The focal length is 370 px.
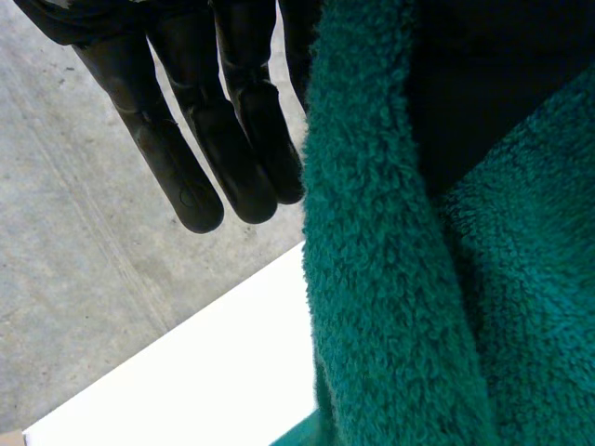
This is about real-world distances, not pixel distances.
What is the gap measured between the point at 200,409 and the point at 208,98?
0.899 ft

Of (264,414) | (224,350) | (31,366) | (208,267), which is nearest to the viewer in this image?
(264,414)

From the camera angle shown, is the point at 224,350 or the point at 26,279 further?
the point at 26,279

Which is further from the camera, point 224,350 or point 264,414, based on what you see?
point 224,350

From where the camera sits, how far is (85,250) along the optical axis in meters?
0.54

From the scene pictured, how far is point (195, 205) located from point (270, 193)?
27 millimetres

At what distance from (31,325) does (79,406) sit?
0.432 ft

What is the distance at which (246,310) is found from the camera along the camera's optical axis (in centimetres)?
49.4

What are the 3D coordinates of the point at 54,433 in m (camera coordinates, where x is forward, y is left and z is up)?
(0.419, 0.282, -0.240)

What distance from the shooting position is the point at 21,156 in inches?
19.89

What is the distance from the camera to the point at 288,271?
0.57m

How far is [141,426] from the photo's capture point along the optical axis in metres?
0.33

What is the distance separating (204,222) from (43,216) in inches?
19.94

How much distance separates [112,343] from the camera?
1.786 feet

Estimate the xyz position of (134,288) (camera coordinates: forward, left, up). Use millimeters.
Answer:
(566, 256, -97)

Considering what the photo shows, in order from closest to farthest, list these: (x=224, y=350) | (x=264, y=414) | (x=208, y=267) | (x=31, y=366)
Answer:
1. (x=264, y=414)
2. (x=224, y=350)
3. (x=31, y=366)
4. (x=208, y=267)

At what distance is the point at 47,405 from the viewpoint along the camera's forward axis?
495mm

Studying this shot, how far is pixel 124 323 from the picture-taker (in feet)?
1.82

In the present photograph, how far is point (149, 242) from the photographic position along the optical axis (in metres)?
0.58

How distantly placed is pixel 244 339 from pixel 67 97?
1.473 feet

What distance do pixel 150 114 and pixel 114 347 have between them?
52.5cm

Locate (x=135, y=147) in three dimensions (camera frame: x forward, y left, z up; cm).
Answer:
(58.5, 26.3, 12.7)

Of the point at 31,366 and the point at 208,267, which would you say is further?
the point at 208,267
